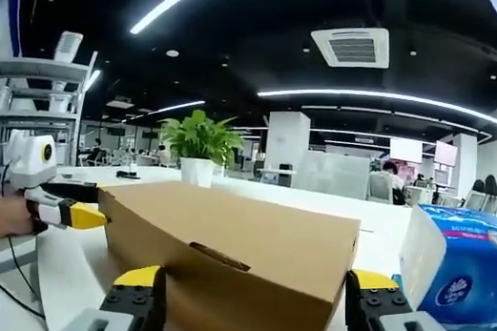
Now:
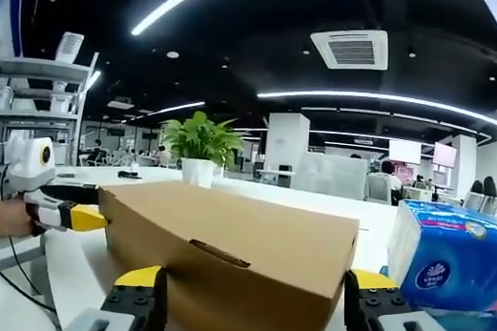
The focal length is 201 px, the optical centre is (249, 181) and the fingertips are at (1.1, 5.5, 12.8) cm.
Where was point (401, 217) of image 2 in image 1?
[417, 223]
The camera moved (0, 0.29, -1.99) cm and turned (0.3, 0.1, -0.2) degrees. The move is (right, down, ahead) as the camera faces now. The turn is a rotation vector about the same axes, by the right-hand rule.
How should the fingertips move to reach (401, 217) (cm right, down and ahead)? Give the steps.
Match in image 1: (417, 223)
Lens distortion: too large to triangulate
Depth by eye ≈ 13.3 cm
Right of the camera ≈ 12.9 cm
Down from the camera ≈ 3.0 cm
Offset = (right, down, depth) - fingertips = (12.9, 3.0, 13.3) - (1.1, 5.5, 12.8) = (11.8, -2.5, 0.5) cm
Between the fingers? no
